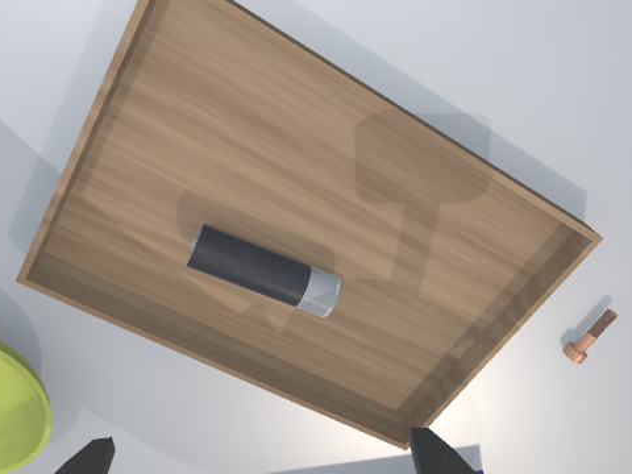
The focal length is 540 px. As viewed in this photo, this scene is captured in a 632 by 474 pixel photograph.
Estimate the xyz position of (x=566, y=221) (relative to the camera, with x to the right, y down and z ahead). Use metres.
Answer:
(0.113, -0.007, 0.248)

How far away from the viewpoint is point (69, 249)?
10.08 inches

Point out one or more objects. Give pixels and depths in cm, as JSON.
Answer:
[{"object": "bolt", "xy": [589, 337], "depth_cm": 29.1}, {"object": "battery", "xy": [263, 271], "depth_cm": 24.5}, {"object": "tray", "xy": [303, 198], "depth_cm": 25.1}]

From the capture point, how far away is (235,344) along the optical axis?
28.6 centimetres

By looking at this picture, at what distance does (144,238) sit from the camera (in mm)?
256

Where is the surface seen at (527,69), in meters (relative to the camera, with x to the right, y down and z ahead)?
(0.090, -0.071, 0.234)

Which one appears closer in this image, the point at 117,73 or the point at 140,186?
the point at 117,73

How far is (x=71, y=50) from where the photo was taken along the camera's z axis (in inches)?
8.66

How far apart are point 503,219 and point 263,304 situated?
12.4cm

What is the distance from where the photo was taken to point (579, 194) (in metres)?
0.262

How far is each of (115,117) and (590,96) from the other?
206 mm

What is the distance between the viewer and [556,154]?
0.252m

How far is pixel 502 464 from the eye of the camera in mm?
342

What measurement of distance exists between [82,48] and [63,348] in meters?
0.155

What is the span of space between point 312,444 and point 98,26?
0.250m

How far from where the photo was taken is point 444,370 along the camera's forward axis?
0.302 metres

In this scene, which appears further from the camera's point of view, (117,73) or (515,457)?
(515,457)
